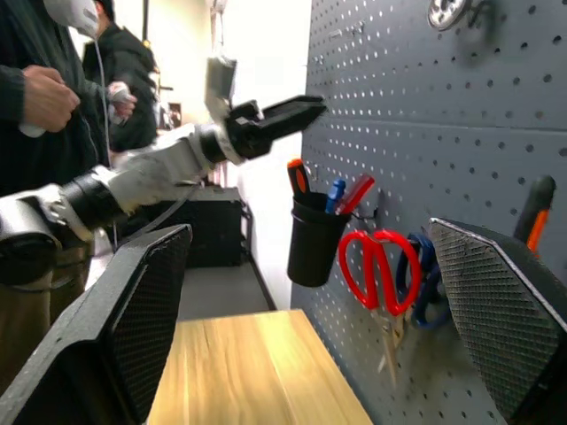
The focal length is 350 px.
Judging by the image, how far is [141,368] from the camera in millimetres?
68

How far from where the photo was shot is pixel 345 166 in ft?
1.76

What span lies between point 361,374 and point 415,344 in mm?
166

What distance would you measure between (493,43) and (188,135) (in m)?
0.30

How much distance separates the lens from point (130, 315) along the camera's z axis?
65 mm

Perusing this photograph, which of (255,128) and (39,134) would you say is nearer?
(255,128)

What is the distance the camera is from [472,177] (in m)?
0.30

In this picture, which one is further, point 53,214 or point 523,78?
point 53,214

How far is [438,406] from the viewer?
353 millimetres

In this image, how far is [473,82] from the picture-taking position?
0.977 ft

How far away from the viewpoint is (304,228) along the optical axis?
0.44m

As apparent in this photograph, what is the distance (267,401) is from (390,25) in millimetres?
514

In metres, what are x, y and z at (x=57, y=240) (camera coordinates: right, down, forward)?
(-0.231, 0.032, 0.363)

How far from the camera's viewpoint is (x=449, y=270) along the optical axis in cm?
9.5

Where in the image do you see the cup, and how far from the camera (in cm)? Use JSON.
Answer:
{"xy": [314, 241], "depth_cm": 43.7}

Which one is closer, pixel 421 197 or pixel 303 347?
pixel 421 197

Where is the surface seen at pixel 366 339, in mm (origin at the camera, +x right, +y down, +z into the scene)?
(126, 186, 501)

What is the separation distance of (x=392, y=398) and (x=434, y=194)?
27.0cm

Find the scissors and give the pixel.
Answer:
(376, 263)
